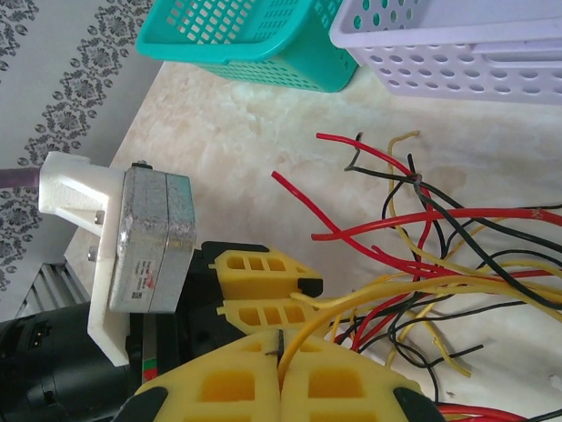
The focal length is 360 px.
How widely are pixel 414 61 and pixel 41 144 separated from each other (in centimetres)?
58.6

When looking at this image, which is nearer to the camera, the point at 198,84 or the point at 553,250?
the point at 553,250

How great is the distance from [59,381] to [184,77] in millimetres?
467

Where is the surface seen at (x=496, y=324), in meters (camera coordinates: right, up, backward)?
(0.119, -0.062, -0.195)

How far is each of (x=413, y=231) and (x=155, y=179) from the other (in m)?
0.176

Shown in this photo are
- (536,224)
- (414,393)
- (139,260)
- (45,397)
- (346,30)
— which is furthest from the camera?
(346,30)

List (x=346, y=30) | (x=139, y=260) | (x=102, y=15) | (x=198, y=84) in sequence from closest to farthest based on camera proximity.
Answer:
(x=139, y=260), (x=346, y=30), (x=198, y=84), (x=102, y=15)

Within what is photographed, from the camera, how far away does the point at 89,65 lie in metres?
0.584

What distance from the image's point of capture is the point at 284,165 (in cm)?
33.9

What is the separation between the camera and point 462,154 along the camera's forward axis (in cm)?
23.8

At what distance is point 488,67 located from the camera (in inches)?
7.82

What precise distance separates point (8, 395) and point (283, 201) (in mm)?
229

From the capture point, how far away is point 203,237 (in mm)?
376

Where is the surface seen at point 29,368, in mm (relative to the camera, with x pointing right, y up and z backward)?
(-106, -66, -148)

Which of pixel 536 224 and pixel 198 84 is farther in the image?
pixel 198 84

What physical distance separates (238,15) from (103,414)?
43.7 centimetres

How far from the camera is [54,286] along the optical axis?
0.571 meters

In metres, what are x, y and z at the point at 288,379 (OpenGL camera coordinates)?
(0.001, -0.032, -0.066)

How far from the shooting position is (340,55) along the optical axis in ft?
0.946

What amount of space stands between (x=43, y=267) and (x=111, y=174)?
2.041 feet

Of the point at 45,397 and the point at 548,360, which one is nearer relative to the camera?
the point at 45,397

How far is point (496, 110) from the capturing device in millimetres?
234

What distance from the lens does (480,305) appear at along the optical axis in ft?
0.666
